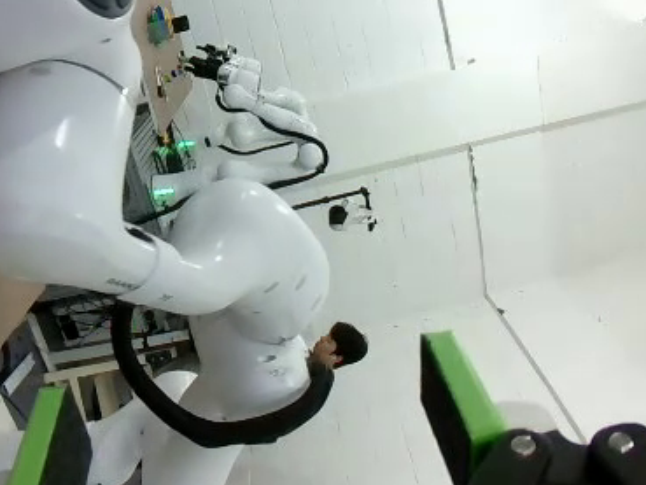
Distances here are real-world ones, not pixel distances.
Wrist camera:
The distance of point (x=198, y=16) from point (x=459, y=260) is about 8 feet.
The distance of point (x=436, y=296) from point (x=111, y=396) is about 8 feet.
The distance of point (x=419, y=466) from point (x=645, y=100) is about 9 feet.
